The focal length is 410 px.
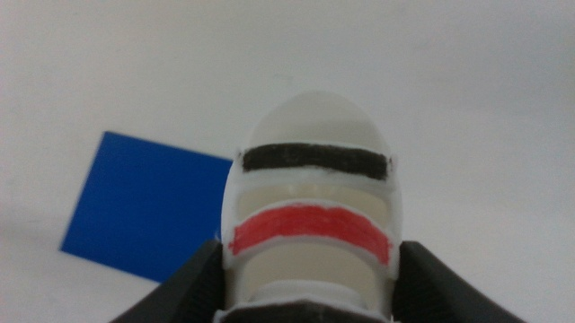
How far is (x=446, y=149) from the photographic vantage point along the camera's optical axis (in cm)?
28.1

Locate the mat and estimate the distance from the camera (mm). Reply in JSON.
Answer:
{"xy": [143, 206], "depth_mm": 309}

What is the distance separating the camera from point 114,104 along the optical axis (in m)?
0.346

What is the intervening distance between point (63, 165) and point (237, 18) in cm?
19.0

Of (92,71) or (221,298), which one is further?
(92,71)

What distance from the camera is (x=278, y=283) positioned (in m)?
0.096

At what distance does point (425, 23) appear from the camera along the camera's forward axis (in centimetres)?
31.3

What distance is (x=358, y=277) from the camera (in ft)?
0.324

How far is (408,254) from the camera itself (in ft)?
0.347

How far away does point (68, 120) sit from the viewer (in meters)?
0.351

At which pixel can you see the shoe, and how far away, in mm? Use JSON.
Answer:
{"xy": [313, 223], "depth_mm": 102}

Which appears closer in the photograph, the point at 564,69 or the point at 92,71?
the point at 564,69

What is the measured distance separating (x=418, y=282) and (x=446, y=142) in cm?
20.4

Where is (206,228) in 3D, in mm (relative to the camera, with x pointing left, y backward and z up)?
(58, -292, -49)

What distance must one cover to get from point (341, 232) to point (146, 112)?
0.274m

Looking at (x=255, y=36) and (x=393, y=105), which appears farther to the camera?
(x=255, y=36)

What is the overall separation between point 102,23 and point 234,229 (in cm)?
34.0

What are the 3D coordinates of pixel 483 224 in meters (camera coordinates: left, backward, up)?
(-0.126, -0.263, -0.041)

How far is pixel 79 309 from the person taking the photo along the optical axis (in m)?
0.298
